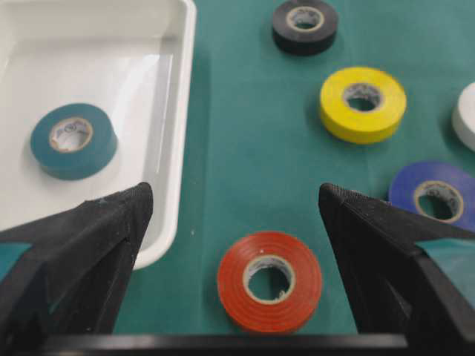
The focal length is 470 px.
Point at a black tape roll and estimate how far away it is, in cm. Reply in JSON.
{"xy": [304, 24], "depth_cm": 49.6}
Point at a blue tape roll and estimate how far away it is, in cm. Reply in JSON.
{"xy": [73, 142], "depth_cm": 42.7}
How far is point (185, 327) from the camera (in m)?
0.339
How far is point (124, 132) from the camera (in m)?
0.434
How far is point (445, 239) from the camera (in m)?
0.102
